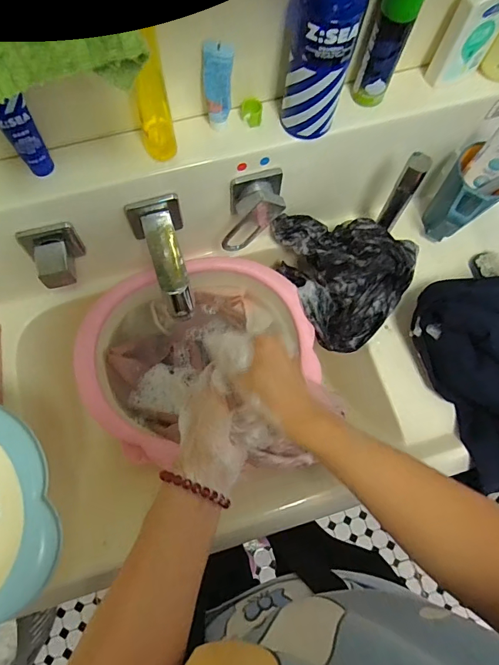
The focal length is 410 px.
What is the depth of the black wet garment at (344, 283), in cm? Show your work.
Edges: (274, 268), (415, 268)
Real size ≈ 18.1 cm
Apparent size = 415 - 274 = 141 px
Depth = focal length * real size / apparent size = 410 * 18.1 / 141 = 52.6 cm
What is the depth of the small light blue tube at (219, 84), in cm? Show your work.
Edges: (218, 42), (216, 126)
Real size ≈ 8.0 cm
Apparent size = sqrt((218 - 216)^2 + (126 - 42)^2) = 84 px
Depth = focal length * real size / apparent size = 410 * 8.0 / 84 = 39.0 cm
